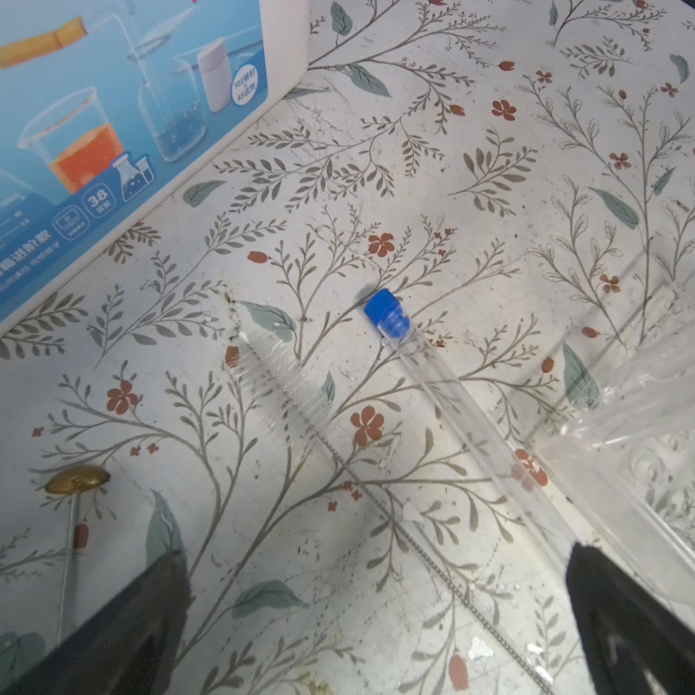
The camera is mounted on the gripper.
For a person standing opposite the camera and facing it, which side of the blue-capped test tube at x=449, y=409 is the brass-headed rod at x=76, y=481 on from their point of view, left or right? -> right
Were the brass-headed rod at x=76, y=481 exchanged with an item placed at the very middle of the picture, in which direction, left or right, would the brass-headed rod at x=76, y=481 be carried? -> right
